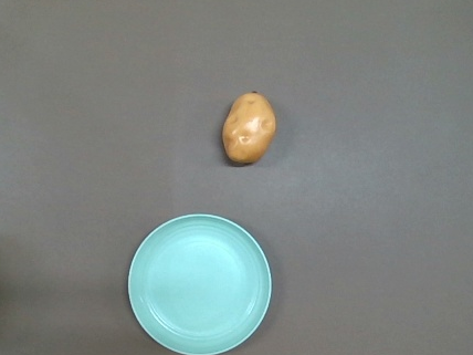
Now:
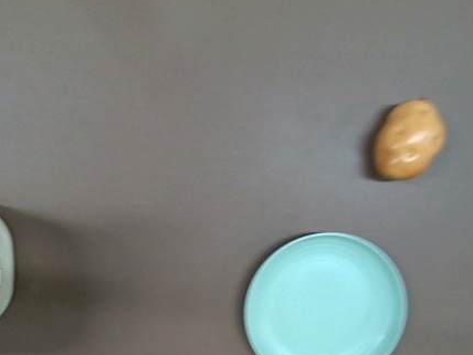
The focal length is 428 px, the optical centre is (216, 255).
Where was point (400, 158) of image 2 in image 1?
[238, 142]
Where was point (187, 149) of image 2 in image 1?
[67, 158]
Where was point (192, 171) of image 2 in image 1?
[74, 176]
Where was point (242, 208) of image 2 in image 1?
[120, 203]
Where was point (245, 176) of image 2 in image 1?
[119, 175]
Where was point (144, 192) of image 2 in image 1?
[35, 198]
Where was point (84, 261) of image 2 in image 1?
out of view
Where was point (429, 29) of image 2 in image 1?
[258, 35]
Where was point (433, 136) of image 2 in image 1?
[263, 120]
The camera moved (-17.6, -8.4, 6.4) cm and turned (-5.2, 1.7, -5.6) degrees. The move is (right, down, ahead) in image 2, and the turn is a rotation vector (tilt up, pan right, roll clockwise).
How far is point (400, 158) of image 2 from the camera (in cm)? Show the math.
Match in image 1: (238, 142)
Lens distortion: small
Corrected for the turn = (238, 142) rotated by (5.2, -1.7, 5.6) degrees = (239, 102)
Parallax in x = 239 - 400 = -161 px
Pixels from centre = 239 - 216 = 23 px
Depth = (focal length * move right - pixels from centre * move ahead) / parallax = (428 * (-17.6) - 23 * 6.4) / (-161) = (-7532.8 - 147.2) / (-161) = -7680 / (-161) = 47.7 cm
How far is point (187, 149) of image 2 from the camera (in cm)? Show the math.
Match in image 1: (67, 158)
Lens distortion: small
Corrected for the turn = (67, 158) rotated by (5.2, -1.7, 5.6) degrees = (61, 100)
Parallax in x = 61 - 187 = -126 px
Pixels from centre = 61 - 216 = -155 px
Depth = (focal length * move right - pixels from centre * move ahead) / parallax = (428 * (-17.6) - (-155) * 6.4) / (-126) = (-7532.8 - (-992)) / (-126) = -6540.8 / (-126) = 51.9 cm
